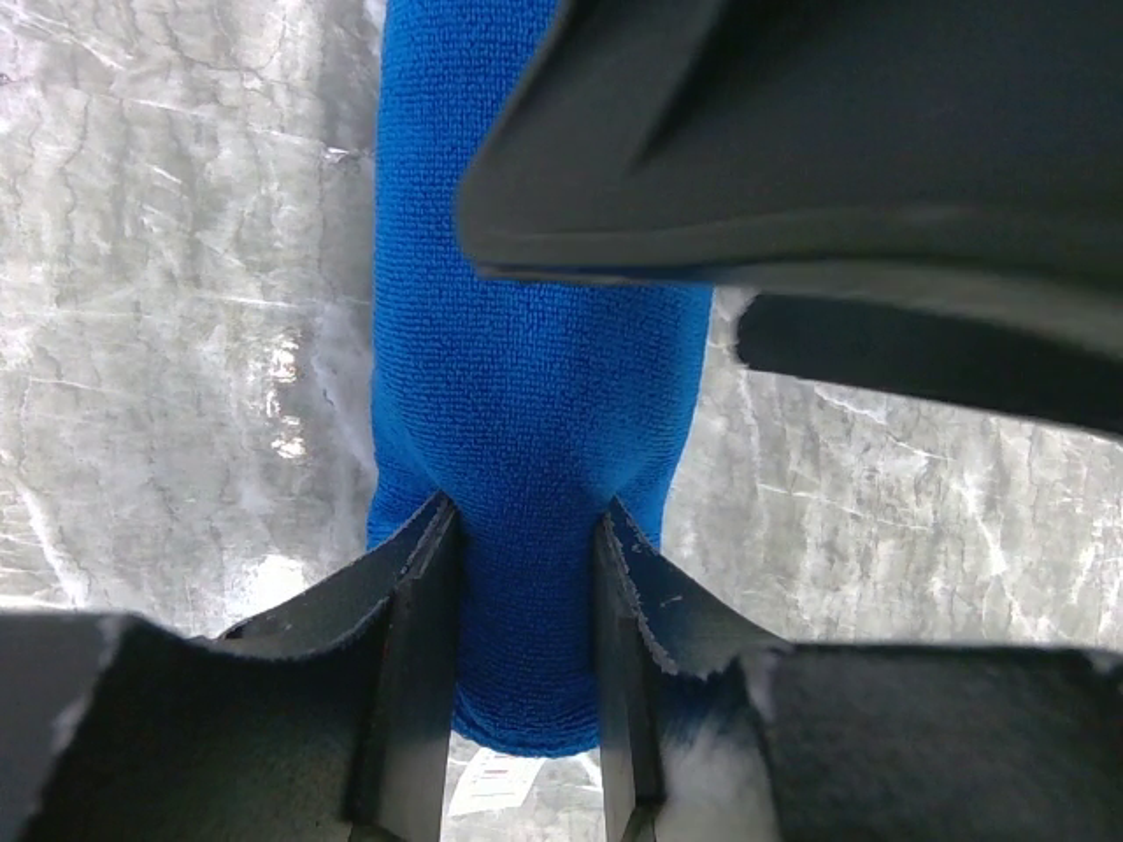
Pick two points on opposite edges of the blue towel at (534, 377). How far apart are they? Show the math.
True span ≈ 6.2 cm
Edge pixels: (374, 374), (697, 381)
Span in the image = √((697 − 374)² + (381 − 374)²) = 323 px
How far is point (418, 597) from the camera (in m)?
0.091
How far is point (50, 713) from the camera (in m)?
0.032
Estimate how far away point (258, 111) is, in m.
0.148
